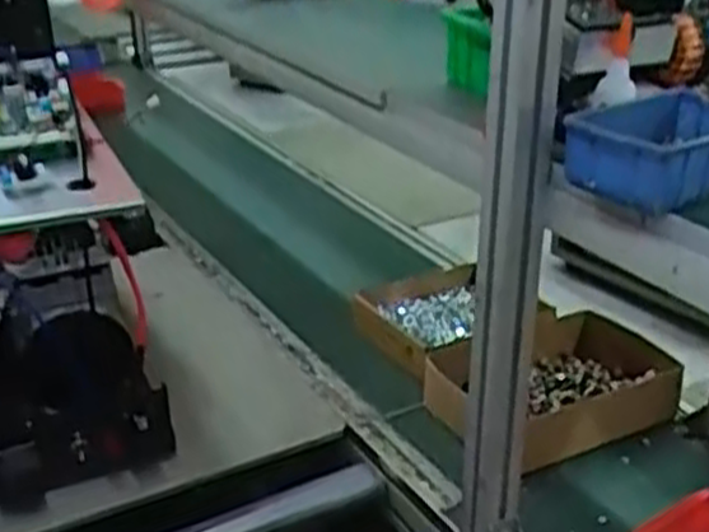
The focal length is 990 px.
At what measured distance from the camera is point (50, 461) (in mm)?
1042

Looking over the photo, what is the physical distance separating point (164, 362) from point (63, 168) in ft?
0.806

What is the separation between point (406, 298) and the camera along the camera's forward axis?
56.68 inches

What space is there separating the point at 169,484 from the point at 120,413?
96 mm

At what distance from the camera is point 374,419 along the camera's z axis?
3.954 feet

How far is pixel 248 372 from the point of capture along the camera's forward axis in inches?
51.33

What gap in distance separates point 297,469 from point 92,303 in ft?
1.013

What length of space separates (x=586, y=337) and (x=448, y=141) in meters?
0.373

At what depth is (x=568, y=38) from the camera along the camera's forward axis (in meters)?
0.814

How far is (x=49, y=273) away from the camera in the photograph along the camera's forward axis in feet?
3.464

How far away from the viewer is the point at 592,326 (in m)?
1.325

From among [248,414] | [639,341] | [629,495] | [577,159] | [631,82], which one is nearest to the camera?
[577,159]

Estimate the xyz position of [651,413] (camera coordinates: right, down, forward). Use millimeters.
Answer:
(351, 174, 1177)

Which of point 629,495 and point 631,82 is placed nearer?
point 631,82

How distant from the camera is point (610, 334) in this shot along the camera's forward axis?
4.339ft

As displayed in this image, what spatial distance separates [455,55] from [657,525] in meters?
0.525

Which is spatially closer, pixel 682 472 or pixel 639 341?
pixel 682 472

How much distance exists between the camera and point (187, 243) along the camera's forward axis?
165.7 centimetres

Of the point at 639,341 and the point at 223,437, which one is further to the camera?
the point at 639,341

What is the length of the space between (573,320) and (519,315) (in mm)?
438

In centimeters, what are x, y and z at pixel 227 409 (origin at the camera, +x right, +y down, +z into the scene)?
(-15.1, 16.9, 117.2)

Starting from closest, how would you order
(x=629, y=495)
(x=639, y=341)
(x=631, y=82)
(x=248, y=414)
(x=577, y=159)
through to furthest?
(x=577, y=159) → (x=631, y=82) → (x=629, y=495) → (x=248, y=414) → (x=639, y=341)

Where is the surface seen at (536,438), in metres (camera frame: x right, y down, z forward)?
(0.198, 0.188, 1.082)
